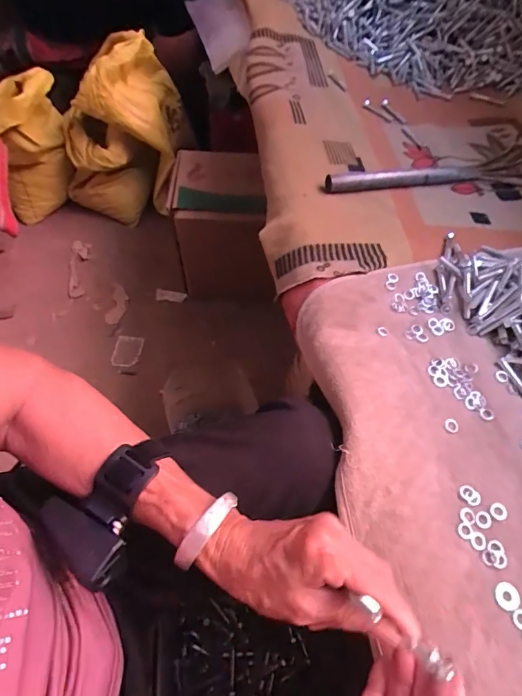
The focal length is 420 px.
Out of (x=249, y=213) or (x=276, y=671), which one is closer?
(x=276, y=671)

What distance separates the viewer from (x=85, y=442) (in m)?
0.30

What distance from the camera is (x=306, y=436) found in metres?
0.36

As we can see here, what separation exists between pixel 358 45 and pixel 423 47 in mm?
109

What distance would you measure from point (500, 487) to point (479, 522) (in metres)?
0.04

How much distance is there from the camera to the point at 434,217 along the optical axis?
0.52 meters

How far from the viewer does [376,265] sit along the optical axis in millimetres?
472

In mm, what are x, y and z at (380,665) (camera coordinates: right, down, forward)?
(83, 221, 293)

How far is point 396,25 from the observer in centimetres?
71.2

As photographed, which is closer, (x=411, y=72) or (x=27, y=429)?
(x=27, y=429)

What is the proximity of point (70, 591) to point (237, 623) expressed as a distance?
1.222 ft

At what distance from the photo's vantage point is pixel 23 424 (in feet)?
1.00

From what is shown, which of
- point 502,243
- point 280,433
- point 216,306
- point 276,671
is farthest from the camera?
point 216,306

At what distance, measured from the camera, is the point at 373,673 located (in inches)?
11.41

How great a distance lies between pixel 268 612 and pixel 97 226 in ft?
3.41

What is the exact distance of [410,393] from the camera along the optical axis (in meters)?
0.39

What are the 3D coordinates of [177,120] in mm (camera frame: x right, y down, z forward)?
(-201, -544, 1008)

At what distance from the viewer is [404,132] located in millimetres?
609

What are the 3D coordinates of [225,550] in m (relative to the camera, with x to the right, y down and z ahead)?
(-0.024, 0.135, 0.282)

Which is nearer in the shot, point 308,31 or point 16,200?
point 308,31

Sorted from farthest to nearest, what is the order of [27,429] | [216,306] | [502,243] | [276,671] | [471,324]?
[216,306] > [276,671] > [502,243] > [471,324] > [27,429]

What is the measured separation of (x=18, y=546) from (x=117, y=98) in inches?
34.59

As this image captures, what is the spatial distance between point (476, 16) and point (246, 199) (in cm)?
48.0
